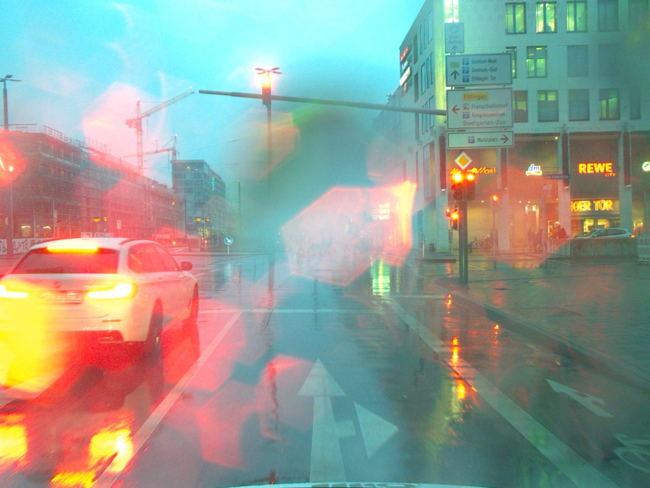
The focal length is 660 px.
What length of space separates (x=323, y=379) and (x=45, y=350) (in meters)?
3.21

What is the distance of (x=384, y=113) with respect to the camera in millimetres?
20644

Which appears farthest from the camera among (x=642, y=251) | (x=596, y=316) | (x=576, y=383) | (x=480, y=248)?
(x=480, y=248)

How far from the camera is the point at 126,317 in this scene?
771cm

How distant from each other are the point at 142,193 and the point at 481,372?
4.45 meters

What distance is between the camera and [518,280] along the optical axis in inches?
797

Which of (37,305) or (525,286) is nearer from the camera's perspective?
(37,305)

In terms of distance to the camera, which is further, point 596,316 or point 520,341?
point 520,341

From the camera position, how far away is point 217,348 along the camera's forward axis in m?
9.11

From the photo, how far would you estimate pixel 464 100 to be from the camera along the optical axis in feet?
66.4

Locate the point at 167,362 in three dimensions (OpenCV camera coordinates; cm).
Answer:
(-188, 135, 787)

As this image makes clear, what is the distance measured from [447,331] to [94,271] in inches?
572

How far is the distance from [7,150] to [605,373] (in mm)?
18353

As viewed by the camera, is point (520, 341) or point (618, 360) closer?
point (618, 360)

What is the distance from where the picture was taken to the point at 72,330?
7.58 meters

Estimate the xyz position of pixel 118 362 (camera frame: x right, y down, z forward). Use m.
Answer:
(-2.39, 1.31, 7.63)

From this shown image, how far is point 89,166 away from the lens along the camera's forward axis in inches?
306

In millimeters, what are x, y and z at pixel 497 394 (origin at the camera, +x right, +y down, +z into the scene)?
(1685, 1399, 6402)

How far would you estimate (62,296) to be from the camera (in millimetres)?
7680

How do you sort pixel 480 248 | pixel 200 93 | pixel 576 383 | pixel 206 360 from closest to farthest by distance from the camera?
pixel 576 383 → pixel 206 360 → pixel 200 93 → pixel 480 248

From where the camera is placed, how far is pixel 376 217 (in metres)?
66.6

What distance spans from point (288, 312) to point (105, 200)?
21.3ft

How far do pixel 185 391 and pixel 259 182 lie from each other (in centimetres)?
4286
